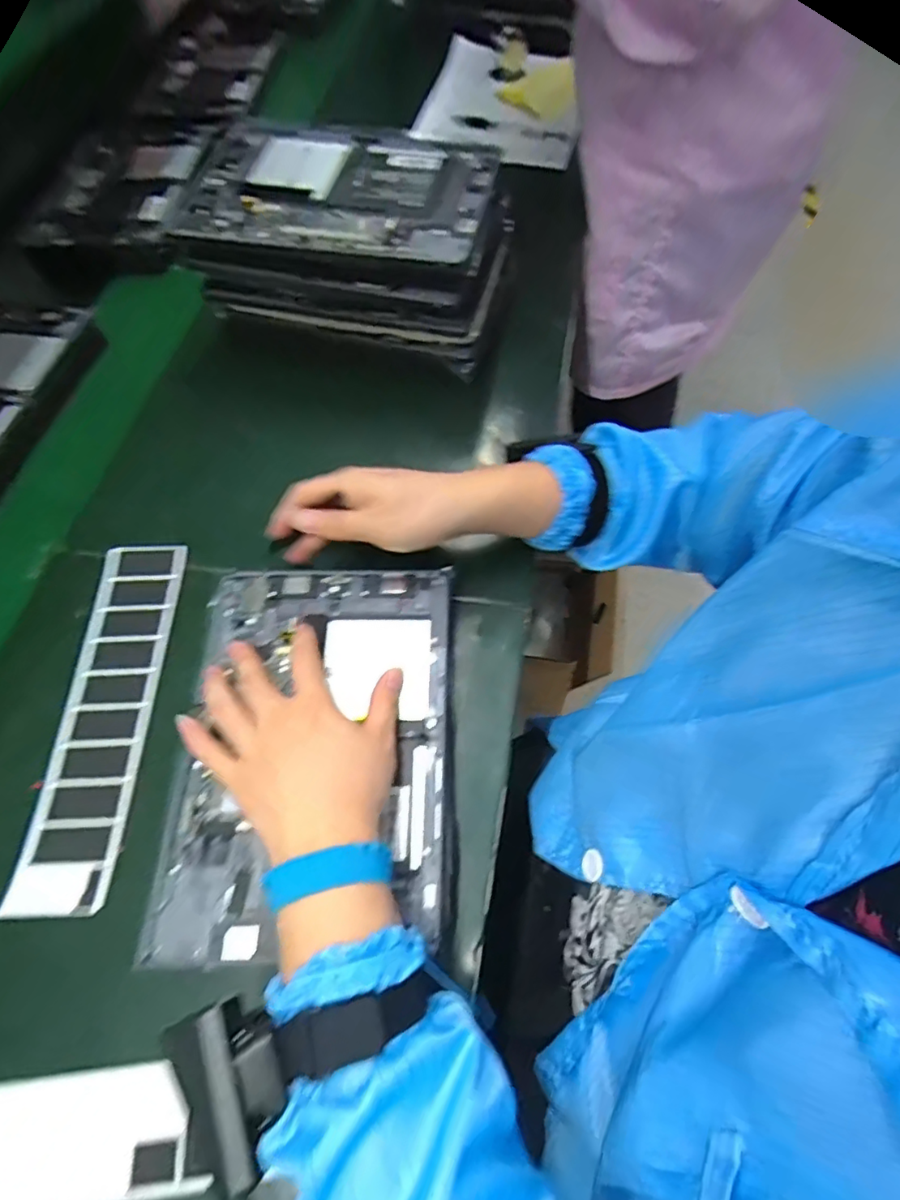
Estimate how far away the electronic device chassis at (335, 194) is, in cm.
47.5
